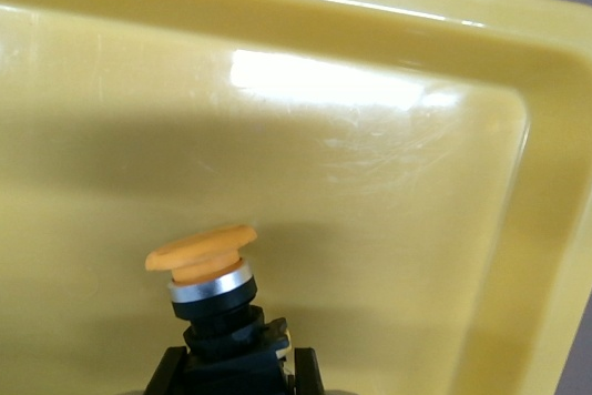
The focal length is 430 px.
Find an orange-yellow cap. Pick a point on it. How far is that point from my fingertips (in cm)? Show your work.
Where the fingertips would meet: pixel (240, 370), depth: about 16.4 cm
Orange-yellow cap: pixel (203, 256), depth: about 13.7 cm
Ahead = object depth - fingertip depth = 13.7 - 16.4 = -2.7 cm
Right of the fingertips: about -1.0 cm
Down from the fingertips: about -4.6 cm
Total distance = sqrt(ahead^2 + right^2 + down^2) = sqrt((-2.7)^2 + (-1.0)^2 + (-4.6)^2) = 5.4 cm
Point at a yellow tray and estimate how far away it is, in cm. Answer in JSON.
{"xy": [410, 131], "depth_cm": 16.7}
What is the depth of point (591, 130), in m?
0.146
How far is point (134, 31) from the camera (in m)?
0.160
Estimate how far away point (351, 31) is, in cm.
14.9
